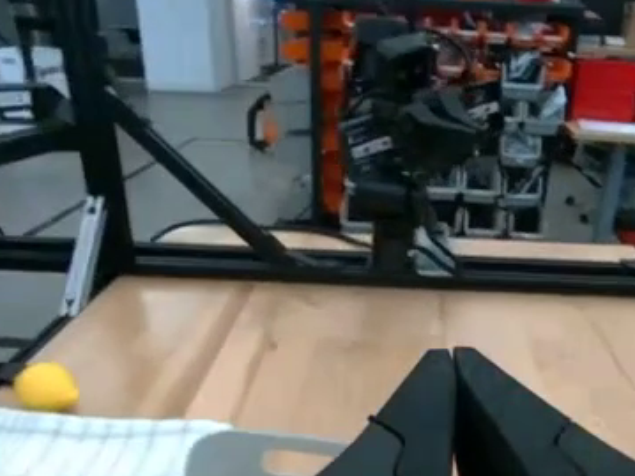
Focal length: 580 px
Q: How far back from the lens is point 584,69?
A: Maybe 2.187 metres.
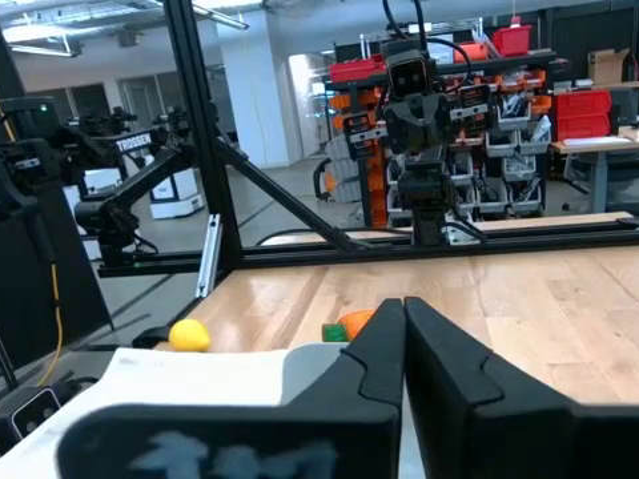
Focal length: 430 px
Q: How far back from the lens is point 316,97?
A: Maybe 5.034 metres.
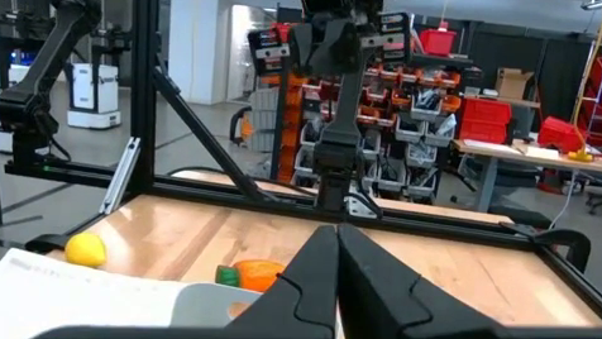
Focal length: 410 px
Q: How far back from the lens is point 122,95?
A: Maybe 4.199 metres.
